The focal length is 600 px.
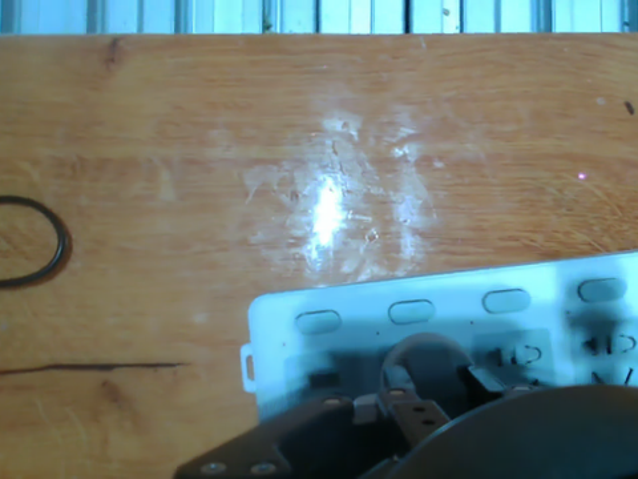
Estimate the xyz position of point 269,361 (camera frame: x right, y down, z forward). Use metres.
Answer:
(-0.022, 0.054, 0.268)

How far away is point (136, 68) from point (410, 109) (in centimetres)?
14.0

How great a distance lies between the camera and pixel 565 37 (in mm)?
304

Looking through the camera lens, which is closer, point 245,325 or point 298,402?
point 298,402

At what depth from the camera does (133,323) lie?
0.987 feet

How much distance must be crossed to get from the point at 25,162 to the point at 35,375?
10.6 cm

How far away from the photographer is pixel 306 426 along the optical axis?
0.386ft

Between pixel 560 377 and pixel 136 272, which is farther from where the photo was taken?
pixel 136 272

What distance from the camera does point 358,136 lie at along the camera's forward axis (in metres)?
0.303

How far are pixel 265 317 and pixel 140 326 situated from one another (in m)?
0.073

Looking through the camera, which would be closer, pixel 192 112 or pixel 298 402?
pixel 298 402

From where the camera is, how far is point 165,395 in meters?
0.298

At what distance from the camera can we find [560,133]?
301 mm

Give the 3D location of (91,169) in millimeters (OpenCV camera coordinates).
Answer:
(-114, -35, 306)

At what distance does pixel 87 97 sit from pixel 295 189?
115mm

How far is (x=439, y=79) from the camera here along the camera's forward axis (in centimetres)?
30.4

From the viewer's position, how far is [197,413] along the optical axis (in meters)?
0.298

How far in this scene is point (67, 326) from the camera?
0.302 m

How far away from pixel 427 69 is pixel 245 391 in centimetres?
18.5

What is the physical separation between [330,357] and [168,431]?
3.73 inches

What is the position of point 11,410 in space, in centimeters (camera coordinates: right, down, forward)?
(-15.1, 8.4, 30.0)
